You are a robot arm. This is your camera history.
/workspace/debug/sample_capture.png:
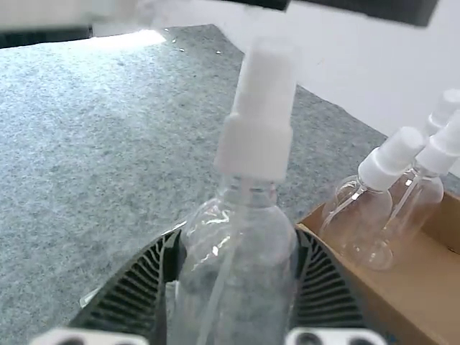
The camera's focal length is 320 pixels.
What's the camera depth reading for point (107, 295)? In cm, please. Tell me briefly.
The camera is 8.7 cm from point (107, 295).
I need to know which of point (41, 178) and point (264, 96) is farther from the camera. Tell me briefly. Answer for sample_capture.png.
That's point (41, 178).
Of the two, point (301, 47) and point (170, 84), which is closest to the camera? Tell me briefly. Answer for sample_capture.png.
Point (170, 84) sits closer.
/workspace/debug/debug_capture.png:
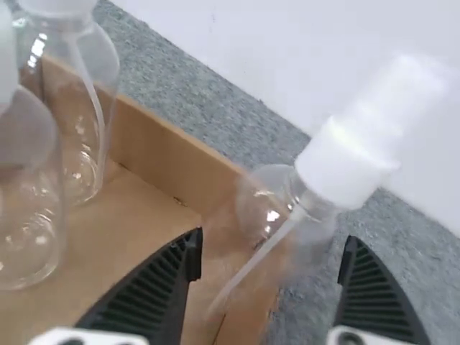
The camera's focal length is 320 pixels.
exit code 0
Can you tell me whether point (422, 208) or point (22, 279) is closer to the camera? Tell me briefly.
Point (22, 279).
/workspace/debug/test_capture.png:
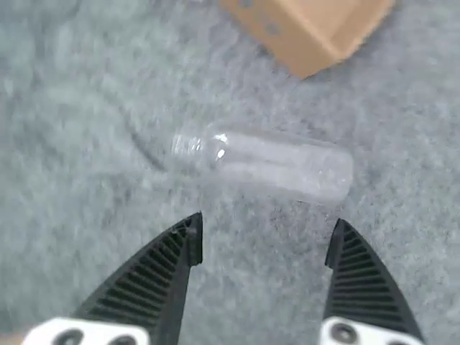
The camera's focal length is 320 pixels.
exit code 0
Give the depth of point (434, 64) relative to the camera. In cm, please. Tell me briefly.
Depth: 26.2 cm.
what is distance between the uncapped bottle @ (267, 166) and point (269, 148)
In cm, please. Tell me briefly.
1.3 cm or so.
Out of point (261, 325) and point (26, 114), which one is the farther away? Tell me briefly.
The more distant is point (261, 325).
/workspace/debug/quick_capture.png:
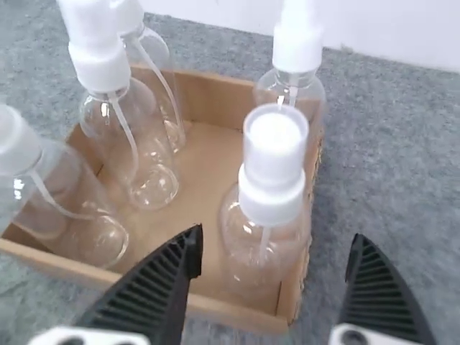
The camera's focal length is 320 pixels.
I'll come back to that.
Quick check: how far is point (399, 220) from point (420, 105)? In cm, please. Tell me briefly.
Just about 11.7 cm.
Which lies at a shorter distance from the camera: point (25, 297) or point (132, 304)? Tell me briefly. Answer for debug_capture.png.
Point (132, 304) sits closer.
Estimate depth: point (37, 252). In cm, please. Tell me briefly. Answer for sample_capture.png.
The camera is 24.4 cm from point (37, 252).
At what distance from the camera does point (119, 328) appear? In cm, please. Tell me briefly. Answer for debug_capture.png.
It's about 7.9 cm away.
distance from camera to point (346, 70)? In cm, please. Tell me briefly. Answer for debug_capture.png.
26.4 cm or so.
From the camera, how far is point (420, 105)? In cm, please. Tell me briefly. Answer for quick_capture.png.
28.4 cm, roughly.
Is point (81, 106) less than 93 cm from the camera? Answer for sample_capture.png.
Yes.
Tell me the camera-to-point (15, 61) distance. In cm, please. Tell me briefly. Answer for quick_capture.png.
32.5 cm, roughly.
